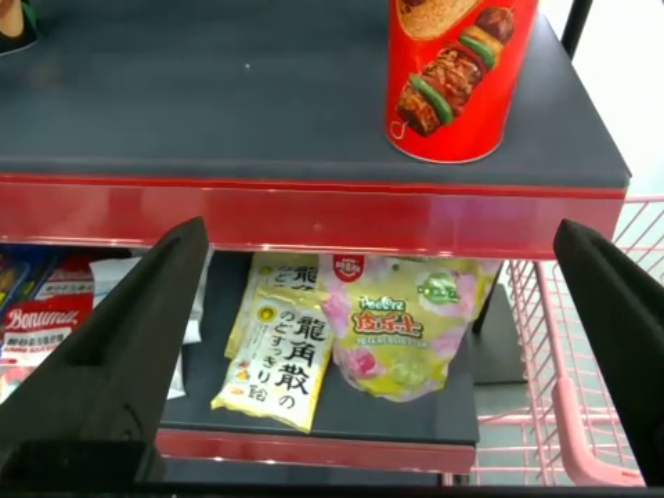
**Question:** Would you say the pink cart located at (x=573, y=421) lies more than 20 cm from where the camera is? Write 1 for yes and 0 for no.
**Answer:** 1

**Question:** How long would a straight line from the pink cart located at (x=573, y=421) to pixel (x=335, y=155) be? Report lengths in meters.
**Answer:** About 0.276 m.

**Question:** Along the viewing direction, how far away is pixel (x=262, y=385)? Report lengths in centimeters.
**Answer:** 57.1 cm.

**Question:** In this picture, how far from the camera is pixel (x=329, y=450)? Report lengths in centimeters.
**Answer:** Close to 55.8 cm.

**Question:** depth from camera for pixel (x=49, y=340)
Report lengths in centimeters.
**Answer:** Somewhere near 61.5 cm.

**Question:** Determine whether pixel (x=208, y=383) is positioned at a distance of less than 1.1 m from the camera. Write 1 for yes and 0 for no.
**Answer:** 1

